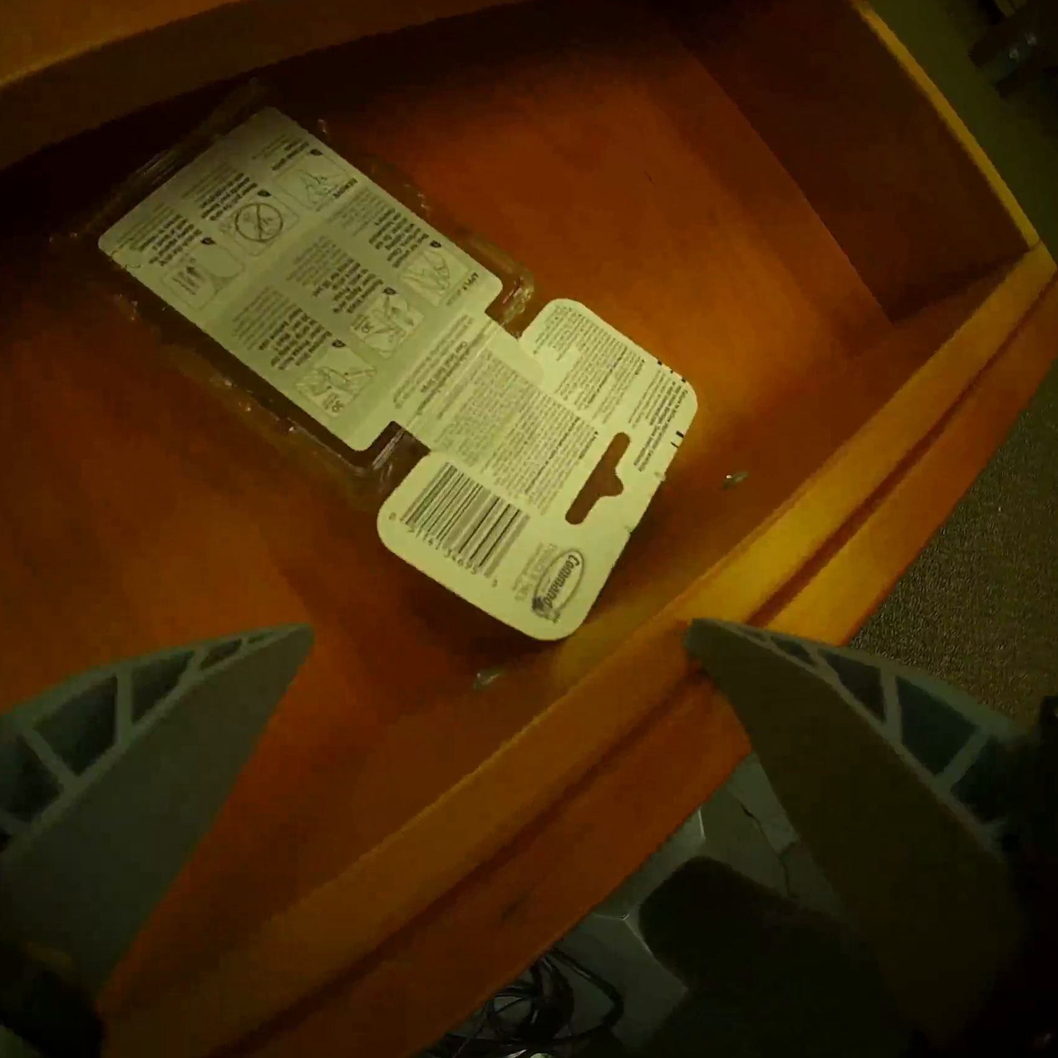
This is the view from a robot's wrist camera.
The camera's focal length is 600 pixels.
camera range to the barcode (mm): 155
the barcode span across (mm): 27
